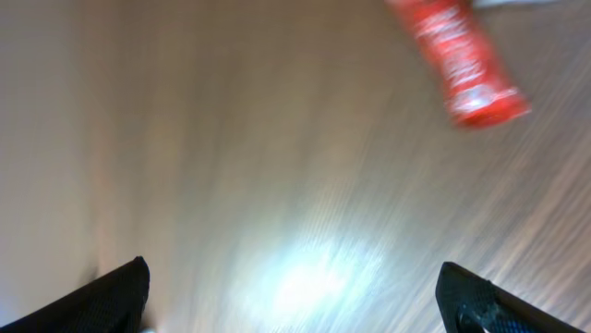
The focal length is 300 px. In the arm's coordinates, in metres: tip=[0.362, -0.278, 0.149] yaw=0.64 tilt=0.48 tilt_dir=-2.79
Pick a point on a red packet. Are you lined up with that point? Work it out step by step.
Red packet: at (487, 102)
Going straight down, the gripper lands at: (386, 156)
Gap right in the image ~ 0.060 m
Gap up in the image ~ 0.045 m
Image right, in the arm's axes = (cos(yaw), sin(yaw)) = (cos(0.64), sin(0.64)) = (0.802, 0.597)
Image up, in the arm's axes = (-sin(yaw), cos(yaw)) = (-0.597, 0.802)
Move = gap right * image right + gap up * image up = 0.060 * (0.802, 0.597) + 0.045 * (-0.597, 0.802) = (0.021, 0.072) m
New position = tip + move = (0.362, -0.278) + (0.021, 0.072) = (0.383, -0.206) m
Length of the move = sqrt(0.021**2 + 0.072**2) = 0.075 m
Lined up (within 0.02 m)? 0.075 >= 0.02, so no
